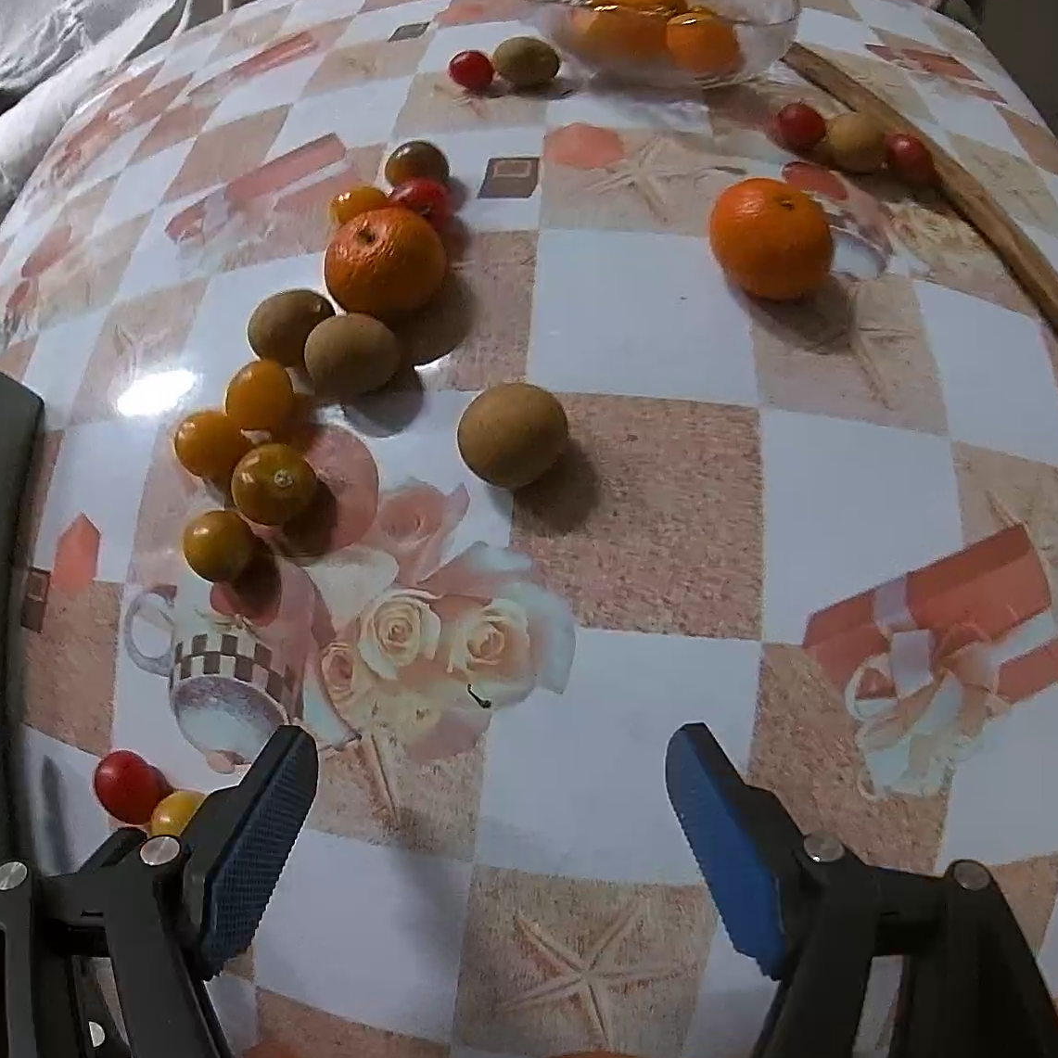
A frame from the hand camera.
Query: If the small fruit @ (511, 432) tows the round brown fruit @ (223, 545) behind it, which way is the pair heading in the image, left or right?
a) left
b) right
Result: b
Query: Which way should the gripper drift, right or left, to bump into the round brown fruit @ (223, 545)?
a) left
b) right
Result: a
